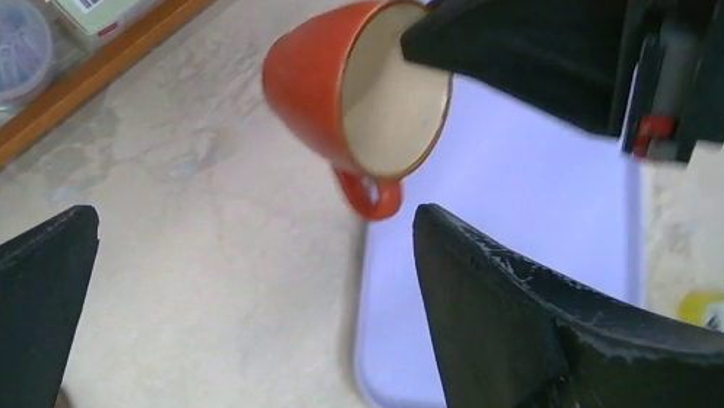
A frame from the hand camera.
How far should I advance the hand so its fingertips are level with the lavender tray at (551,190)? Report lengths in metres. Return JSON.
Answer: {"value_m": 0.167}
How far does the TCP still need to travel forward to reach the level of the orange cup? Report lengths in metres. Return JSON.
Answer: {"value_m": 0.065}
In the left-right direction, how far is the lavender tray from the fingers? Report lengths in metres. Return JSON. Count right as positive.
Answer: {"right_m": 0.211}
